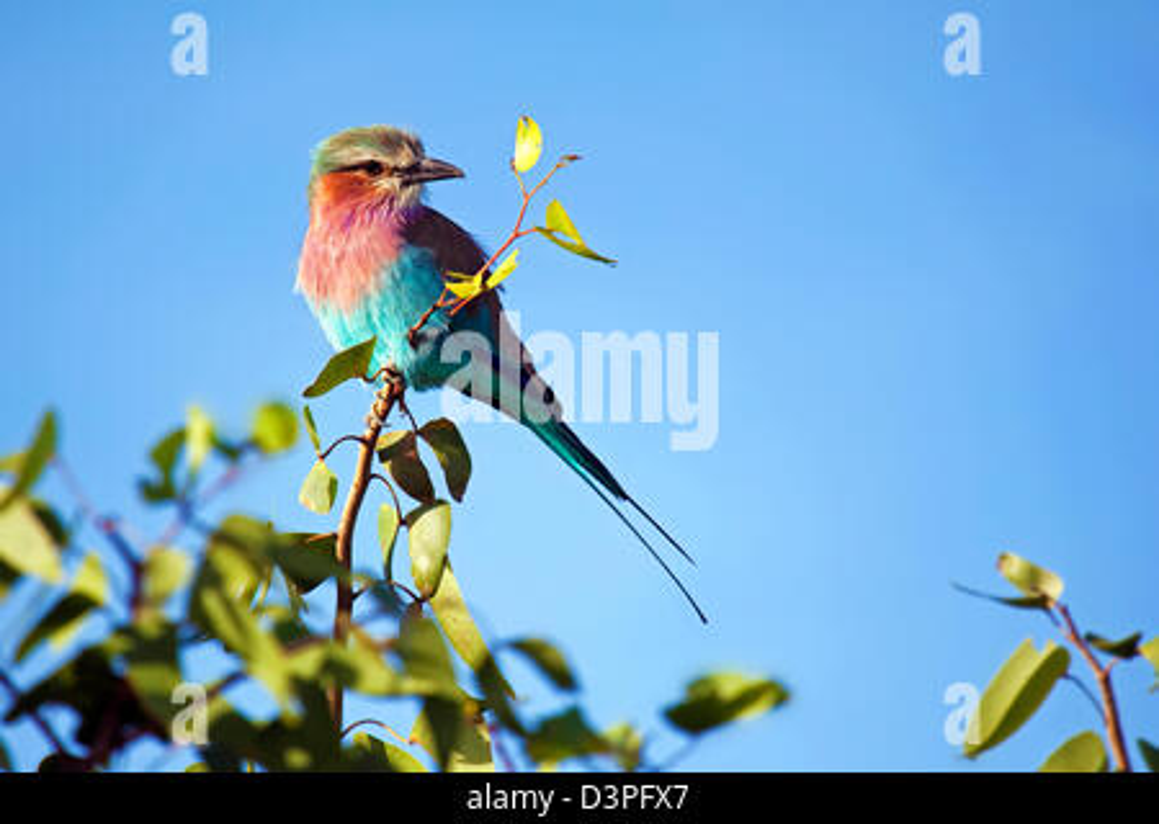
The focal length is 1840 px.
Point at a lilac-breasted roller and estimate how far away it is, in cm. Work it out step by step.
Pixel: (405, 276)
Opposite edges: (318, 148), (699, 616)
Size in pixels = √((699 − 318)² + (616 − 148)²) = 603 px
True size ≈ 33.0 cm
Depth = focal length × true size / size in pixels = 1840 × 33.0 / 603 = 100.7 cm
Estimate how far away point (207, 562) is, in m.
0.488
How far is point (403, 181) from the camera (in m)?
1.055
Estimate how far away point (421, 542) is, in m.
0.646
